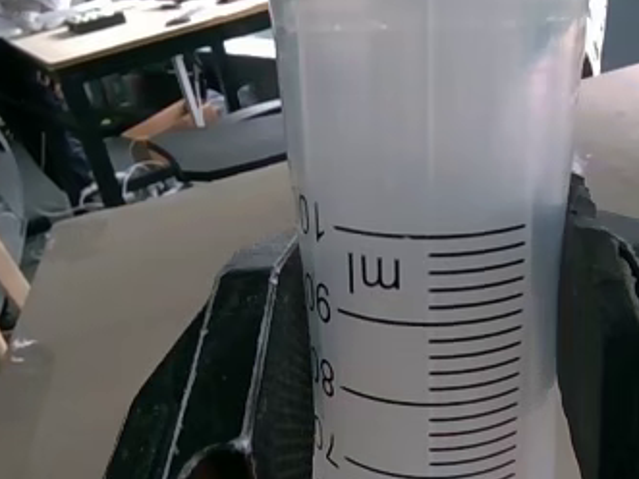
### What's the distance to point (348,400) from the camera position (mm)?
90 millimetres

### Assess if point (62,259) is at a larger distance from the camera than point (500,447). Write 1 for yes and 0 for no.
1

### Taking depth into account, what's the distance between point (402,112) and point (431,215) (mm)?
11 millimetres

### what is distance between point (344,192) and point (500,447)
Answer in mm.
36 millimetres

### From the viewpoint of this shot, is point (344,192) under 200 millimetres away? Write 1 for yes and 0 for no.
1

